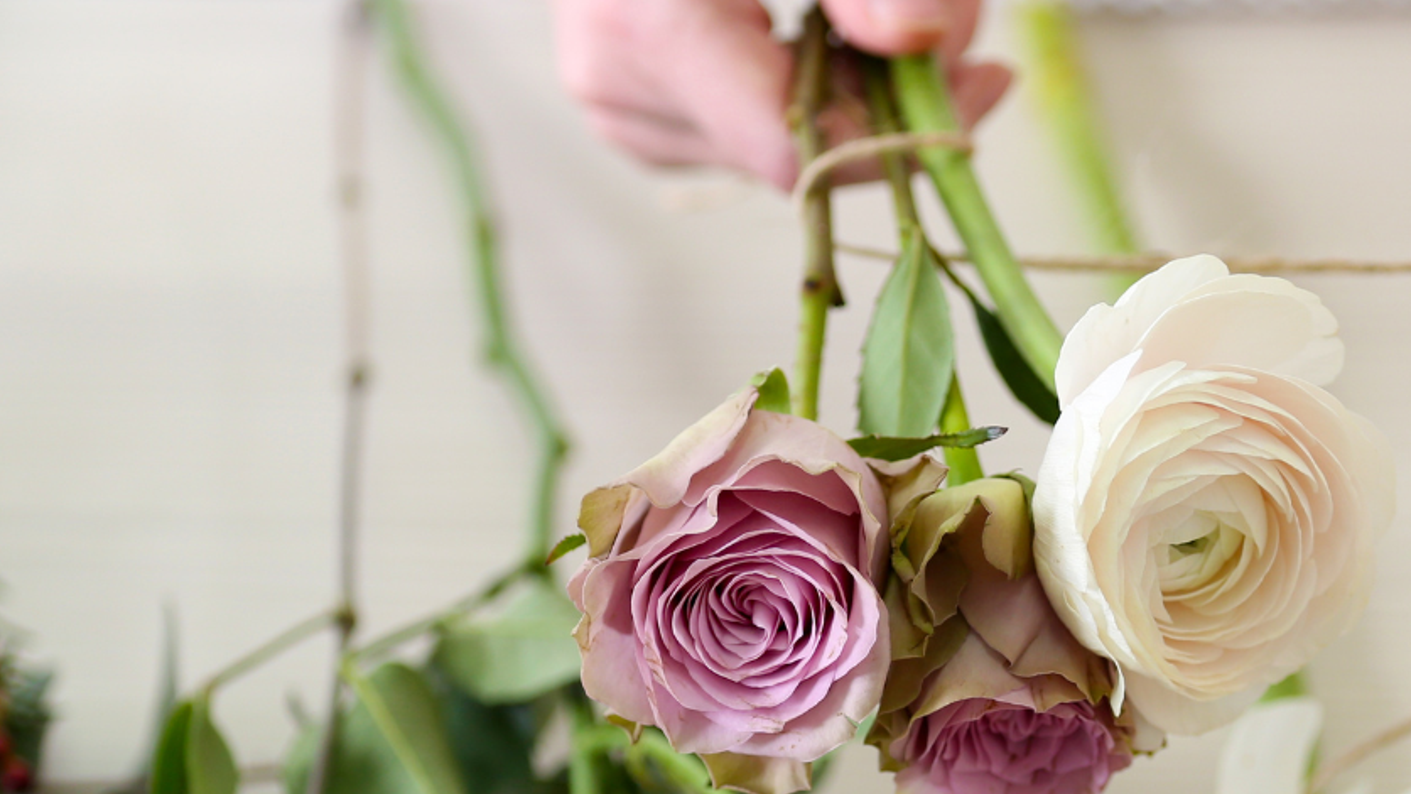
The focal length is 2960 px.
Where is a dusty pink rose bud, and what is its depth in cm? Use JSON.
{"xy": [738, 595], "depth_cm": 43.0}
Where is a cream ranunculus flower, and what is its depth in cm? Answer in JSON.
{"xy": [1207, 489], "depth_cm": 43.6}
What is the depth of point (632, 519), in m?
0.430
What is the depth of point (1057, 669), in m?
0.437
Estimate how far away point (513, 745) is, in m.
0.590
